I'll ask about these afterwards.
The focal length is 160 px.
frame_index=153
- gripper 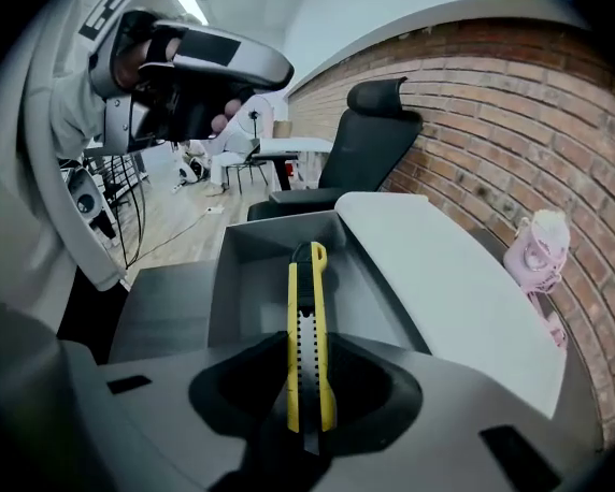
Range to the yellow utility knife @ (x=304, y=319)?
Maybe 4.3 inches.
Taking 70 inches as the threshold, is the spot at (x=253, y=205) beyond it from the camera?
No.
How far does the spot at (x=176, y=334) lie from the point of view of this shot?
Its depth is about 6.2 inches.
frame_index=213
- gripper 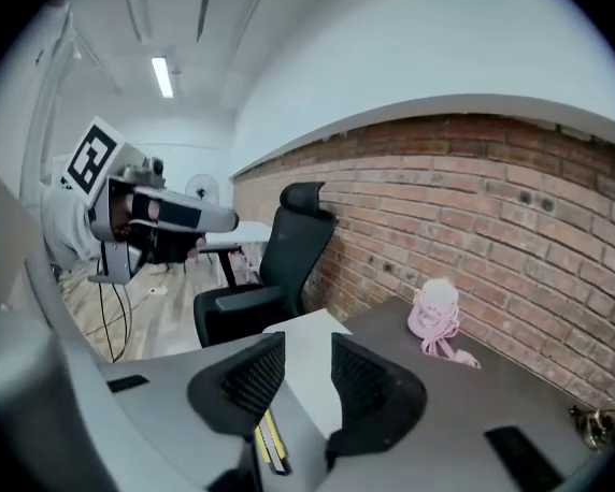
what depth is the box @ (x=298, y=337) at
9.8 inches from the camera.
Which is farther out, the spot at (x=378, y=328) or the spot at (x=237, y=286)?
The spot at (x=237, y=286) is deeper.
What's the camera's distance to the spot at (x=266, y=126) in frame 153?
It's about 43.6 inches away.
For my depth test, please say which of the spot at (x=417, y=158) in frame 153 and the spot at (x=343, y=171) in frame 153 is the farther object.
The spot at (x=343, y=171) in frame 153 sits farther back.
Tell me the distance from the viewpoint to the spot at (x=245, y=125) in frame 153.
About 101.2 inches.
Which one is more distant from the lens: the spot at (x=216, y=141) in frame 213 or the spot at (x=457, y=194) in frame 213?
The spot at (x=216, y=141) in frame 213 lies farther out.
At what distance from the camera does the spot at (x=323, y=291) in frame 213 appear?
Its depth is about 37.4 inches.
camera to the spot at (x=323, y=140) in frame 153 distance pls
It's 54.2 inches away.
